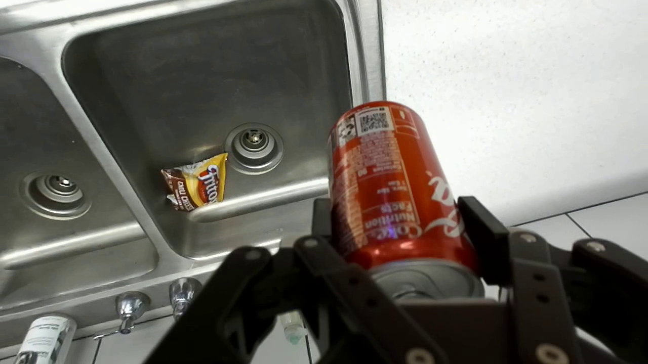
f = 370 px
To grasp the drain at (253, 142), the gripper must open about 10.5 cm.
